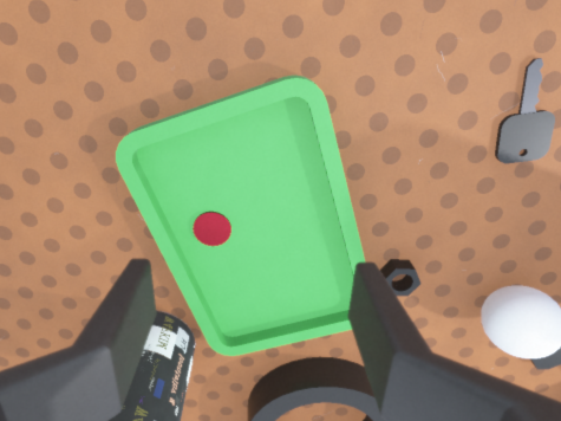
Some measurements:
[request] How far off is the nut at [404, 283] from whoever took this picture?
[reply] about 0.230 m
[request] How far is the ball at [523, 322] from where the picture was taken?
[reply] about 0.210 m
[request] please estimate depth for the key at [526, 123]
[reply] about 0.192 m
[request] Measure the straight-line distance from the ball at [523, 322] to point [76, 30].
[reply] about 0.266 m
[request] If you stretched a string from point [399, 263] straight to the key at [526, 123], how long would it be?
[reply] about 0.094 m
[request] How far is the coin at [211, 228] from where the picture was taken?
[reply] about 0.207 m
